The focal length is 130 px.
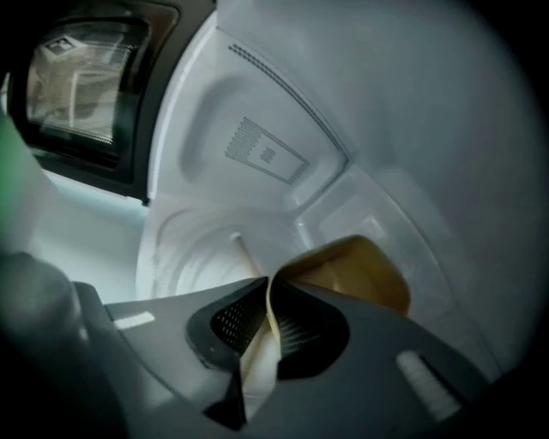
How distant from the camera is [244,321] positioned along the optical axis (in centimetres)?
7.9

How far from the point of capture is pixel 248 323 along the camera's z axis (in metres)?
0.08

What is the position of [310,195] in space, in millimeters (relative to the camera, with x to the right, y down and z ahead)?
(79, -40, 247)

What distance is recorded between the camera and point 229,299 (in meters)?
0.07

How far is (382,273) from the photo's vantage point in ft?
0.47

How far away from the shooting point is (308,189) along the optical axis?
0.798 feet

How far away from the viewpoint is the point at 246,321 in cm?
8.1

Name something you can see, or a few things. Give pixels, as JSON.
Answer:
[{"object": "yellow container", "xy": [364, 266]}]

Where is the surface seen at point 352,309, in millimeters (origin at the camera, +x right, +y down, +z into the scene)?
(42, 49, 53)

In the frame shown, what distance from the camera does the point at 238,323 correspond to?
72 millimetres

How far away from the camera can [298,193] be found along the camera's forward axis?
24.5 cm
